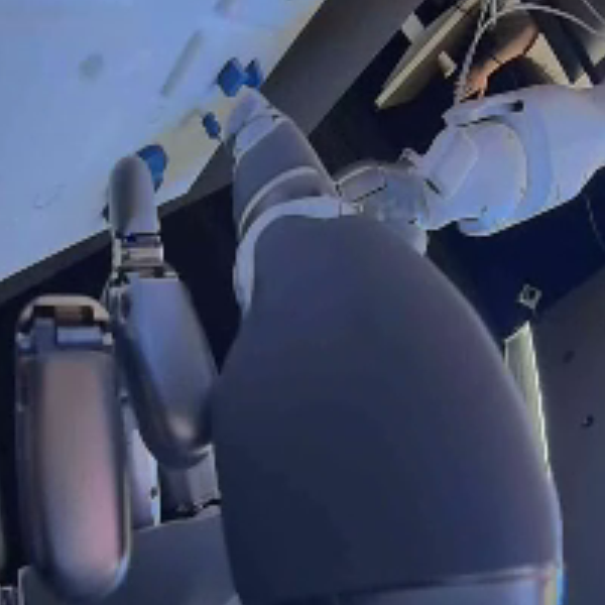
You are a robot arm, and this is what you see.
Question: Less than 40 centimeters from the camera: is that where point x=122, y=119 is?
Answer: yes

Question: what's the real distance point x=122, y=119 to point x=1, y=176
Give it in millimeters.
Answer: 95 millimeters

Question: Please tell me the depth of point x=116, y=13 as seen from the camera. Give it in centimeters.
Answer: 18 centimeters

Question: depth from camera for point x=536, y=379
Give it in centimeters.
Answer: 257 centimeters

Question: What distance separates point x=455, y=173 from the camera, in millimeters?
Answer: 347 millimeters

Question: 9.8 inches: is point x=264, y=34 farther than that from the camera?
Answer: yes

